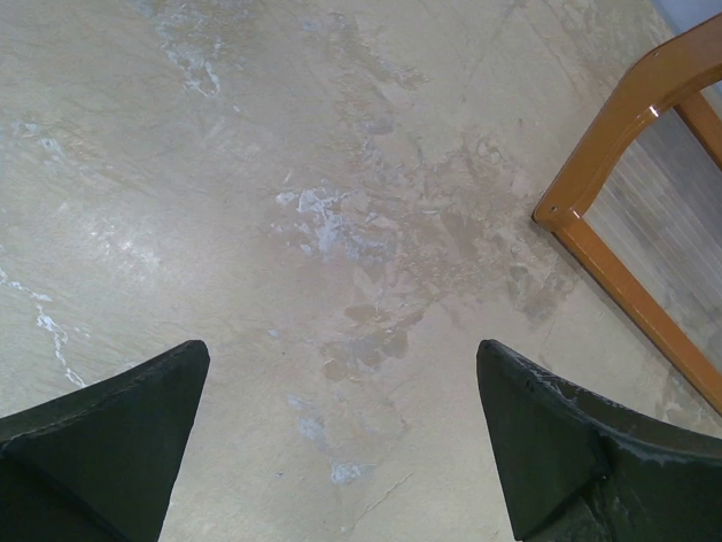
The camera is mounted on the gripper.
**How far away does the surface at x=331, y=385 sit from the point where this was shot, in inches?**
approximately 10.6in

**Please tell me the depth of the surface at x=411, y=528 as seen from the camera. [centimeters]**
approximately 28.3cm

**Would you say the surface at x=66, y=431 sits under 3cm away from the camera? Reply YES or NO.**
NO

